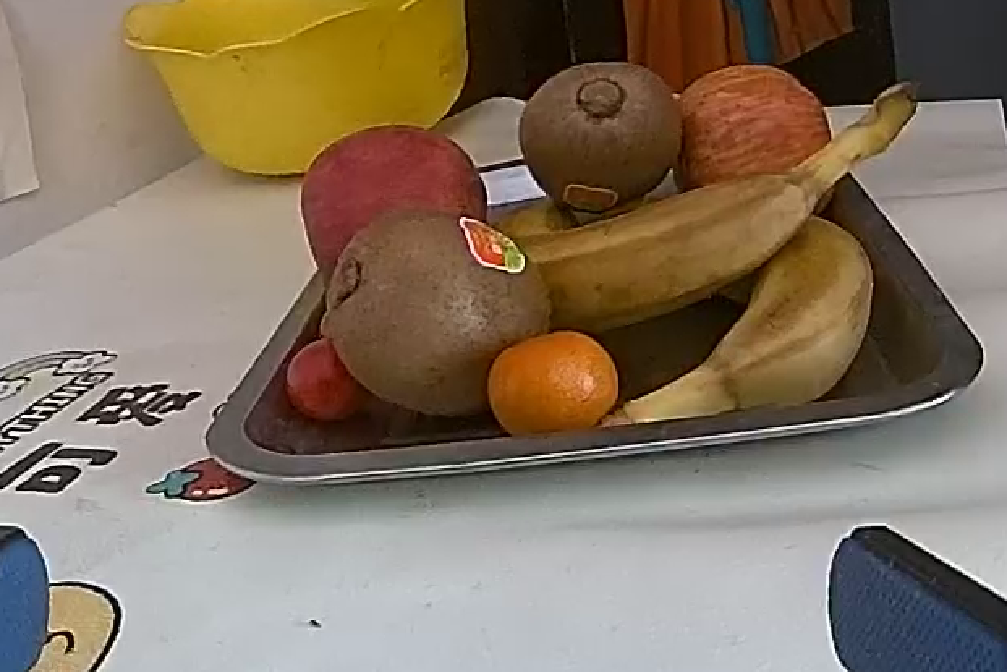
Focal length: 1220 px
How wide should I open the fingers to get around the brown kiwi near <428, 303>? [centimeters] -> 4.9
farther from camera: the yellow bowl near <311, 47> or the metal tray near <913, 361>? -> yellow bowl
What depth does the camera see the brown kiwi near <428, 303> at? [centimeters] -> 32.2
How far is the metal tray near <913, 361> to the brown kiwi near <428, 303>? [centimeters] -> 13.1
